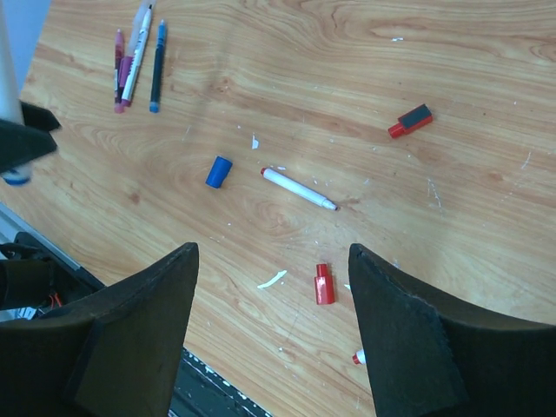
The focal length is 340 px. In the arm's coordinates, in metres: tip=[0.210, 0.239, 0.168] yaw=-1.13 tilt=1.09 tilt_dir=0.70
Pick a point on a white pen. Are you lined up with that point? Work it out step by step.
White pen: pixel (281, 180)
Spot straight below the gripper: (348, 257)
Error right in the image ≈ -0.060 m
Error up in the image ≈ 0.072 m
Image right, in the arm's axes = (cos(yaw), sin(yaw)) = (cos(-1.13), sin(-1.13)) = (0.427, -0.904)
Image up, in the arm's axes = (-sin(yaw), cos(yaw)) = (0.904, 0.427)
Move = error right × image right + error up × image up = -0.060 × (0.427, -0.904) + 0.072 × (0.904, 0.427) = (0.039, 0.085) m
Target = tip + move = (0.210, 0.239) + (0.039, 0.085) = (0.249, 0.324) m
Distance to move = √(0.039² + 0.085²) = 0.094 m
Lined up (within 0.02 m)? 0.094 ≥ 0.02, so no
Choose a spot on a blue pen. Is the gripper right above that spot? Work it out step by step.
Blue pen: pixel (159, 56)
Spot straight below the gripper: (348, 257)
Error right in the image ≈ -0.224 m
Error up in the image ≈ 0.244 m
Image right, in the arm's axes = (cos(yaw), sin(yaw)) = (cos(-1.13), sin(-1.13)) = (0.427, -0.904)
Image up, in the arm's axes = (-sin(yaw), cos(yaw)) = (0.904, 0.427)
Move = error right × image right + error up × image up = -0.224 × (0.427, -0.904) + 0.244 × (0.904, 0.427) = (0.125, 0.307) m
Target = tip + move = (0.210, 0.239) + (0.125, 0.307) = (0.335, 0.546) m
Distance to move = √(0.125² + 0.307²) = 0.331 m
Lined up (within 0.02 m)? 0.331 ≥ 0.02, so no
